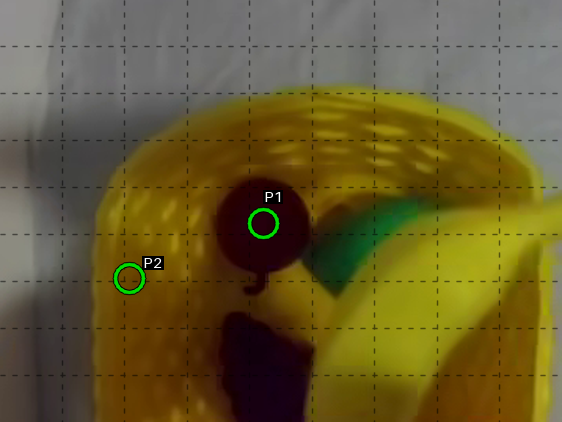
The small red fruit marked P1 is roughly 1.9 in across.
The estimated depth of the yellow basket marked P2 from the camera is 10.6 in.
